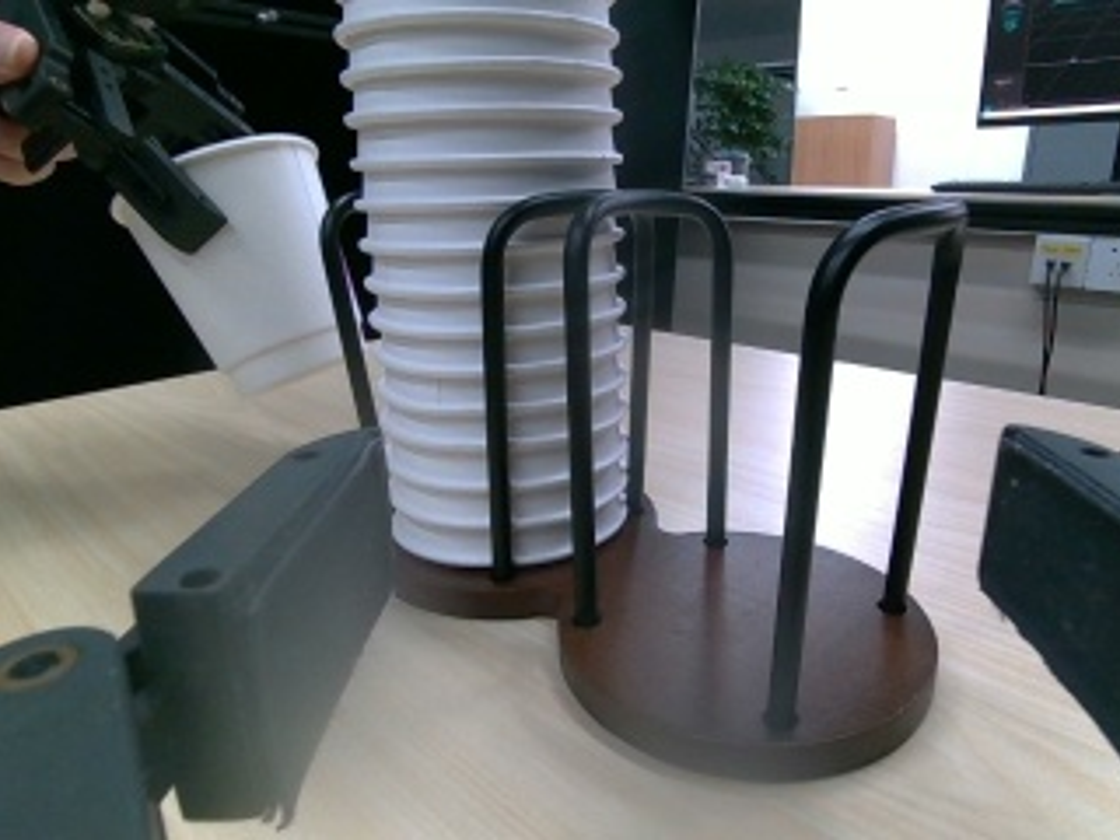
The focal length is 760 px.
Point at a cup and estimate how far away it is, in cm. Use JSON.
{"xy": [250, 288], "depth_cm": 31.4}
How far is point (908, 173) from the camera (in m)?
4.117
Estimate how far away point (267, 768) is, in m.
0.066
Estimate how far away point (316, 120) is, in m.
1.273
